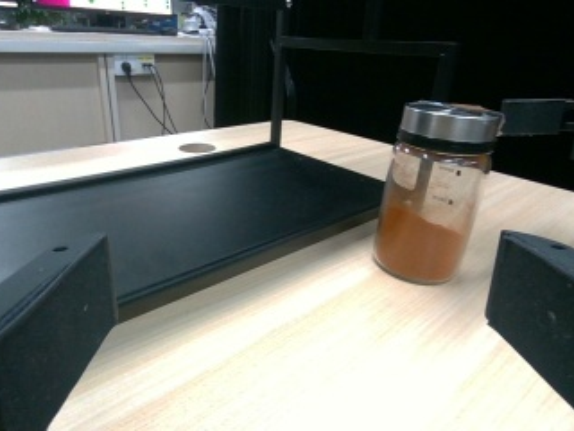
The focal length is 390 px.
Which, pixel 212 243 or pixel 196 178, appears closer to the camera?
pixel 212 243

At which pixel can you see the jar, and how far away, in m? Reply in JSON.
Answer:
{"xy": [434, 191], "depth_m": 0.232}

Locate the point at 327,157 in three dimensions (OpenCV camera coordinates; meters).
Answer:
(0.051, -0.075, 0.505)

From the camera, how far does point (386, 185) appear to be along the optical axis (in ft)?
0.85

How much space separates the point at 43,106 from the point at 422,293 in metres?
1.56

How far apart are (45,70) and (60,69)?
0.05 meters

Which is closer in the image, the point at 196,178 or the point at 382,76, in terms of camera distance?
the point at 196,178

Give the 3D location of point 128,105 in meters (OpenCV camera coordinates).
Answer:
(-0.662, -0.459, 1.589)

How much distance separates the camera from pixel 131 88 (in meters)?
1.57

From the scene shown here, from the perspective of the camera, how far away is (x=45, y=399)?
0.209 feet

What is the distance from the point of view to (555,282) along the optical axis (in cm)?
7.8

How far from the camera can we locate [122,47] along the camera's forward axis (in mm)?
1473

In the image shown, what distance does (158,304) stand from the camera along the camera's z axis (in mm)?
220

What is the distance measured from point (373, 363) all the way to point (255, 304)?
75 millimetres

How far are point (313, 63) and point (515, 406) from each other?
4.385 feet

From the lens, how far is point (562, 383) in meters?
0.08

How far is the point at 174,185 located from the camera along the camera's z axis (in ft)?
1.22

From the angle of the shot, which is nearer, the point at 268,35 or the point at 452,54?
the point at 452,54
